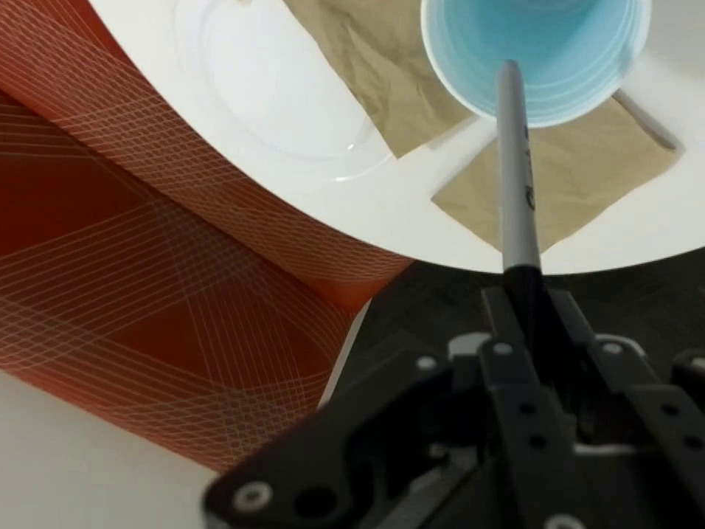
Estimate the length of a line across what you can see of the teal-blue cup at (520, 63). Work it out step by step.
Physical size ≈ 8.8 cm
Edges: (431, 63), (631, 63)
Size in the image = 631 - 431 = 200 px
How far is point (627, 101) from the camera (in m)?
0.364
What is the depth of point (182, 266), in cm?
91.3
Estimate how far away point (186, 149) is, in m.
0.855
